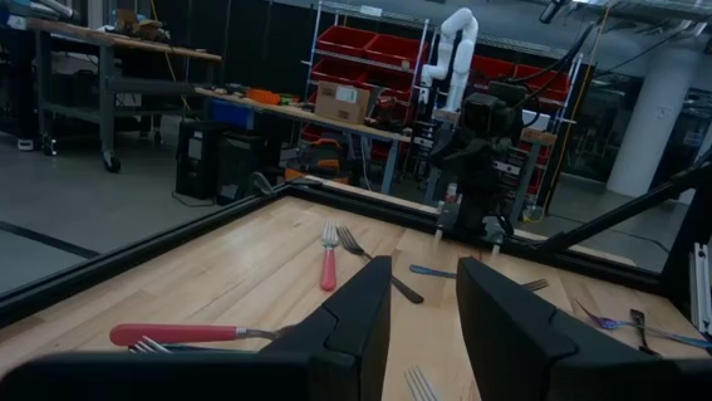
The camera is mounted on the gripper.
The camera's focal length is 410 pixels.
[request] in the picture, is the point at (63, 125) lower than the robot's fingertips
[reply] No.
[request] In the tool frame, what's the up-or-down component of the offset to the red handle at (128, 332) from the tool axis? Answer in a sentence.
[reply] Moving 0.153 m down aligns it.
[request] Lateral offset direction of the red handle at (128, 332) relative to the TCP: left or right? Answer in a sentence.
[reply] I'm going with left.
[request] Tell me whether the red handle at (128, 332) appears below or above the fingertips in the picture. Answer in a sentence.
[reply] In the picture, the red handle at (128, 332) is below the fingertips.
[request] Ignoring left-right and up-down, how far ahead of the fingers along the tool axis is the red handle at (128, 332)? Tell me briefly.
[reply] About 0.179 m, forward only.
